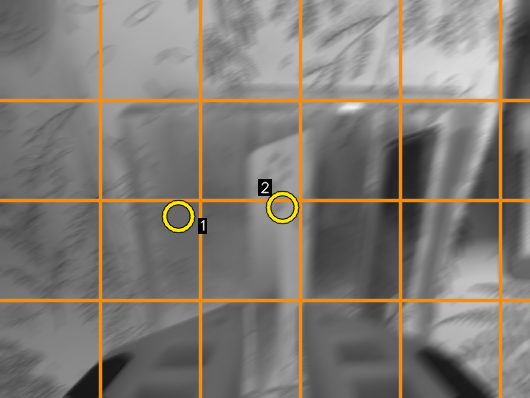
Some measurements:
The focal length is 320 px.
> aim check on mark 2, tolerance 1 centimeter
No
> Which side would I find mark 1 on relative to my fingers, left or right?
left
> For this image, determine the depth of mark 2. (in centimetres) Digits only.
9.8
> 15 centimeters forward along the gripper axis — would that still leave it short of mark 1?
No
